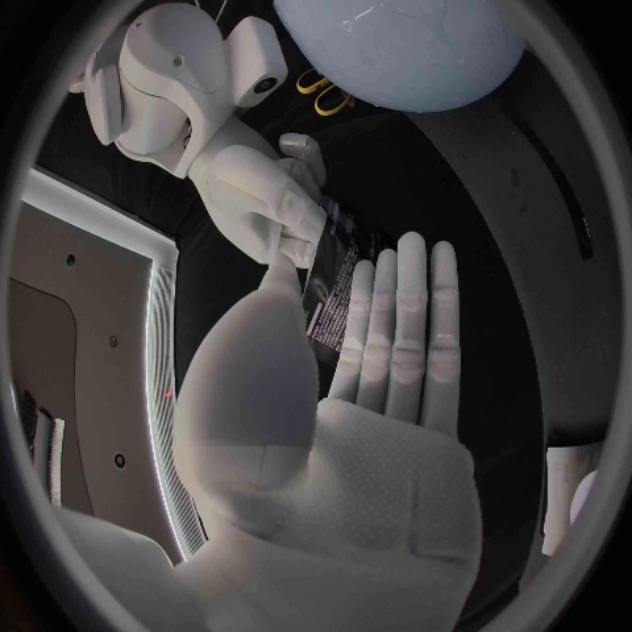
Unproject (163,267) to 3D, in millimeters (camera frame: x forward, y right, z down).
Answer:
(1135, -1285, -331)

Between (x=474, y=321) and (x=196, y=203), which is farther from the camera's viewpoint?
(x=196, y=203)

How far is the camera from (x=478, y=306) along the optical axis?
0.387 meters

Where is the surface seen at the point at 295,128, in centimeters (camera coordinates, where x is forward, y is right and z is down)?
(74.5, -12.3, -81.0)

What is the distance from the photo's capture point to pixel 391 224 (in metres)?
0.526

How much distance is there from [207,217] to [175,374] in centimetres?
95.2

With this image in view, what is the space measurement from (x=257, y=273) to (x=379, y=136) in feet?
2.338

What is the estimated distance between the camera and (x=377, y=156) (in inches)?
22.21

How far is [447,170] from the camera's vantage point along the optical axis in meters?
0.450

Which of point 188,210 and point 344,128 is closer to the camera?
point 344,128

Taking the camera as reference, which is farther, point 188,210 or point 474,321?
point 188,210

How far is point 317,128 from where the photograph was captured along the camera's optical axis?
69.3 cm

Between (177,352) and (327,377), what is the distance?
3.925 ft

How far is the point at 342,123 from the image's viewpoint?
25.23 inches

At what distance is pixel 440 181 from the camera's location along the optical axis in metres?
0.460

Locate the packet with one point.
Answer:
(341, 257)

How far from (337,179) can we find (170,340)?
1425mm

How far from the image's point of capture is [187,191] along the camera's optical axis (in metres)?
0.967
